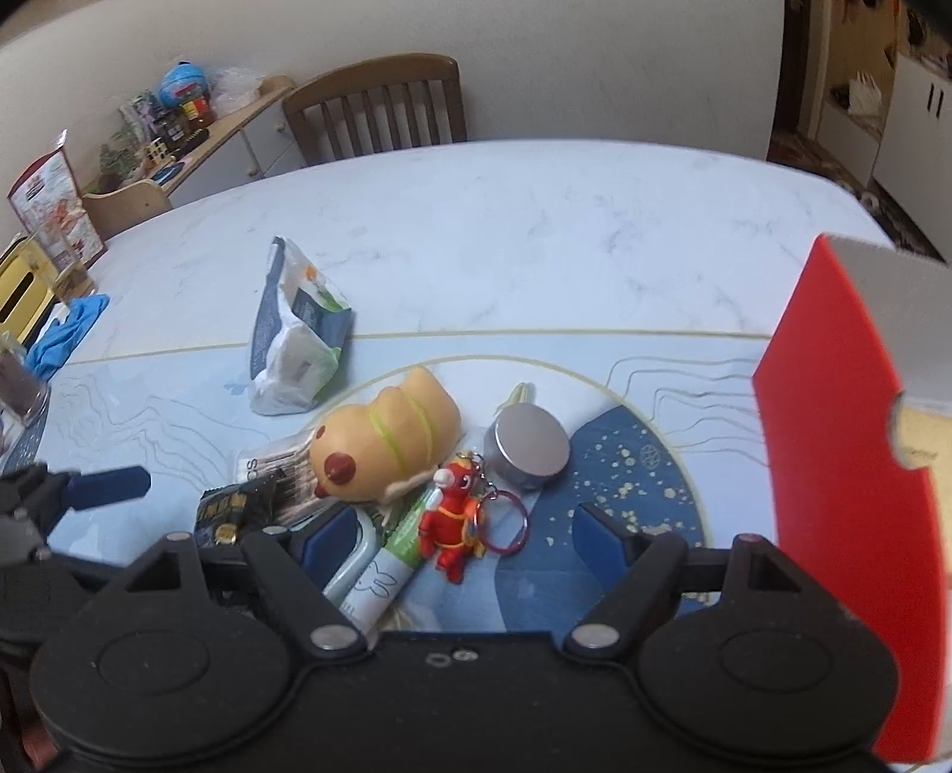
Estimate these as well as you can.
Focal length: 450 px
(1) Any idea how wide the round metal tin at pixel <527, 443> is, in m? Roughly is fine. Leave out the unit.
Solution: 0.04
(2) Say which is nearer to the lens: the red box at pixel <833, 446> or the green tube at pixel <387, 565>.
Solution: red box
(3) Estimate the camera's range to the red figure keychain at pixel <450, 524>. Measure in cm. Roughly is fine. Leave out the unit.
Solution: 18
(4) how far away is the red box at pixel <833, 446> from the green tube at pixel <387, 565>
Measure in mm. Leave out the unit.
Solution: 199
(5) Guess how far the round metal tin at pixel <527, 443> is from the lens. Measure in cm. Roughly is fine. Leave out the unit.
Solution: 20
